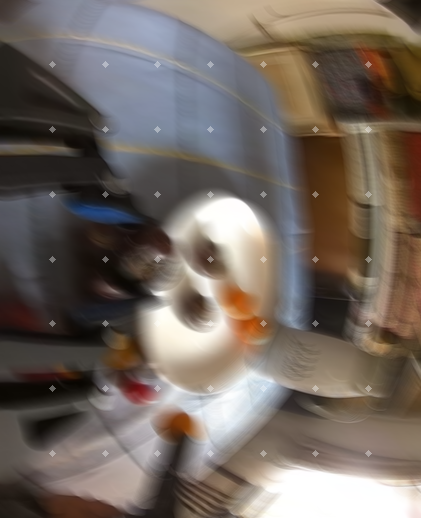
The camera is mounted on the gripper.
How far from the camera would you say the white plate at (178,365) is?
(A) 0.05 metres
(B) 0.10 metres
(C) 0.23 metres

(C) 0.23 metres

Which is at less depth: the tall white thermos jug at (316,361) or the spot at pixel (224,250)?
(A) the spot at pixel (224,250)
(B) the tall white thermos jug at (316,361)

(A) the spot at pixel (224,250)

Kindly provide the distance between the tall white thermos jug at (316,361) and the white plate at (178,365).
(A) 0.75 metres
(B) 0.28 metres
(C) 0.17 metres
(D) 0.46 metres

(B) 0.28 metres

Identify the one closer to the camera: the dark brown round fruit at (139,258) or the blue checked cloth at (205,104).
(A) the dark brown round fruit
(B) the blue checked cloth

(A) the dark brown round fruit

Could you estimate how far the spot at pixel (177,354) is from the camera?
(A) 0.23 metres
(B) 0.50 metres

(A) 0.23 metres

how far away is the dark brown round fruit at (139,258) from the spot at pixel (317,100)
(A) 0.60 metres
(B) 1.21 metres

(B) 1.21 metres

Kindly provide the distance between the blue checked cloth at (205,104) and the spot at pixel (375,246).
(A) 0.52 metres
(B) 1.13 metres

(B) 1.13 metres

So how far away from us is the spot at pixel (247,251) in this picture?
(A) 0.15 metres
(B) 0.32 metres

(B) 0.32 metres

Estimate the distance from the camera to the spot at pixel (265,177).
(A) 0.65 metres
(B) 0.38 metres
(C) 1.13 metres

(B) 0.38 metres

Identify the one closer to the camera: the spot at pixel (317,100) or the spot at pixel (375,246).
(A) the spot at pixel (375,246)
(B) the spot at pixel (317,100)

(B) the spot at pixel (317,100)

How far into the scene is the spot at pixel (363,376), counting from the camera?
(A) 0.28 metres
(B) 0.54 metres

(A) 0.28 metres

